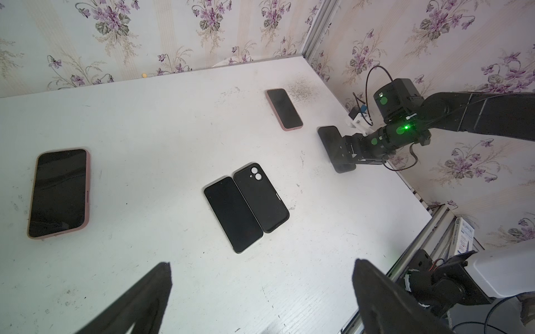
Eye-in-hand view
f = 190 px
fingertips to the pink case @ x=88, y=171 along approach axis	25.5 centimeters
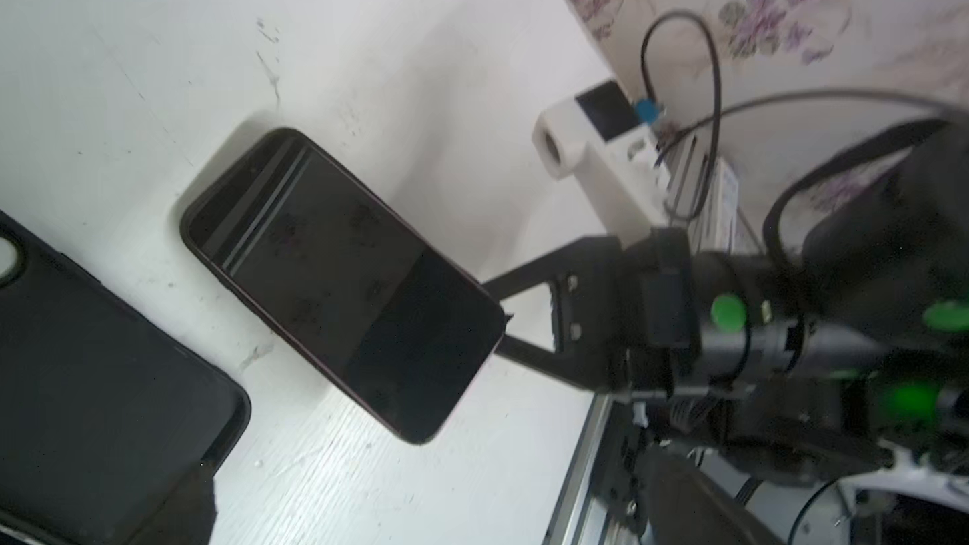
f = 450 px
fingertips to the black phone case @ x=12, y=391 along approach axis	6.1 centimeters
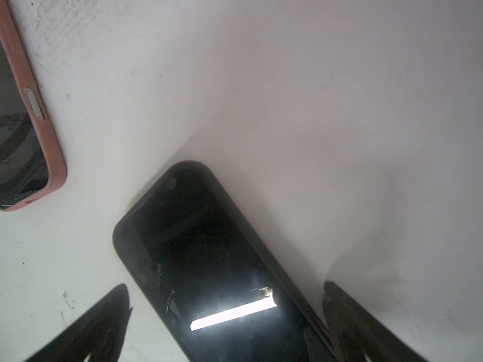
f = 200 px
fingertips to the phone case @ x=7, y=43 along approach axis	8.6 centimeters
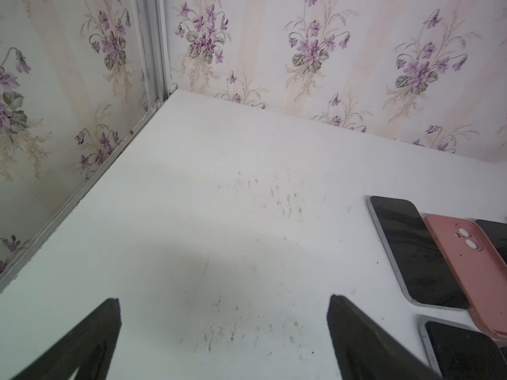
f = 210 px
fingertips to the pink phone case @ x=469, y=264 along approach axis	14.5 centimeters
